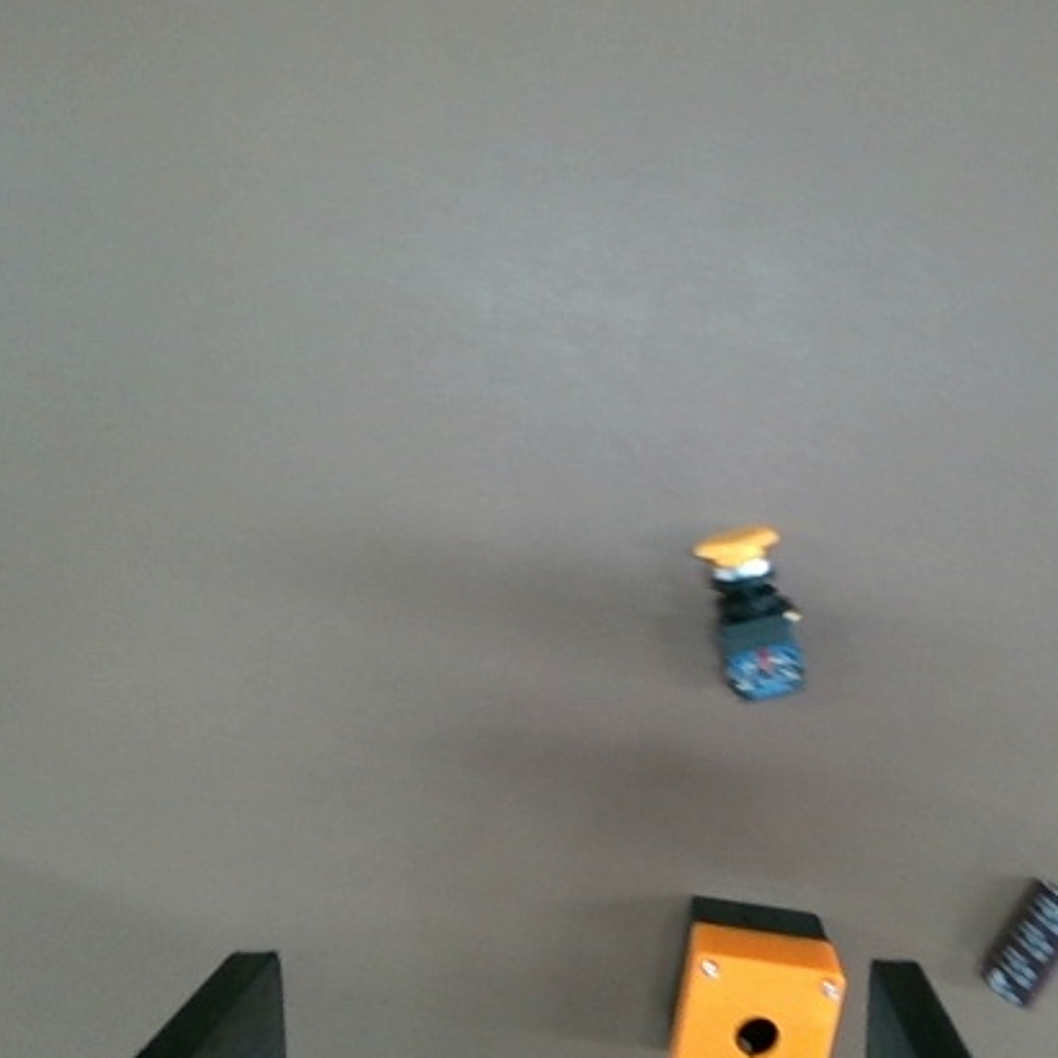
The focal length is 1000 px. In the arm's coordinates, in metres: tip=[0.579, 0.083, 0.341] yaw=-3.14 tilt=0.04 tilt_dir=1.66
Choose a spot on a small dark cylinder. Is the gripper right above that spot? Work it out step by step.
Small dark cylinder: at (1038, 940)
Where the gripper would land: (619, 636)
Error right in the picture ≈ 0.213 m
Error up in the picture ≈ -0.159 m
Picture right, in the arm's axes = (cos(yaw), sin(yaw)) = (cos(-3.14), sin(-3.14)) = (-1.000, -0.002)
Picture up, in the arm's axes = (-sin(yaw), cos(yaw)) = (0.002, -1.000)
Move = error right · picture right + error up · picture up = 0.213 · (-1.000, -0.002) + (-0.159) · (0.002, -1.000) = (-0.213, 0.159) m
New position = tip + move = (0.579, 0.083) + (-0.213, 0.159) = (0.366, 0.242) m
Length of the move = √((-0.213)² + 0.159²) = 0.266 m
Lined up (within 0.02 m)? 0.266 ≥ 0.02, so no
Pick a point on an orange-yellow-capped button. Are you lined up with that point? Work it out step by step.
Orange-yellow-capped button: at (755, 1000)
Where the gripper would land: (619, 636)
Error right in the picture ≈ 0.063 m
Error up in the picture ≈ -0.167 m
Picture right, in the arm's axes = (cos(yaw), sin(yaw)) = (cos(-3.14), sin(-3.14)) = (-1.000, -0.002)
Picture up, in the arm's axes = (-sin(yaw), cos(yaw)) = (0.002, -1.000)
Move = error right · picture right + error up · picture up = 0.063 · (-1.000, -0.002) + (-0.167) · (0.002, -1.000) = (-0.063, 0.167) m
New position = tip + move = (0.579, 0.083) + (-0.063, 0.167) = (0.516, 0.250) m
Length of the move = √((-0.063)² + 0.167²) = 0.178 m
Lined up (within 0.02 m)? 0.178 ≥ 0.02, so no
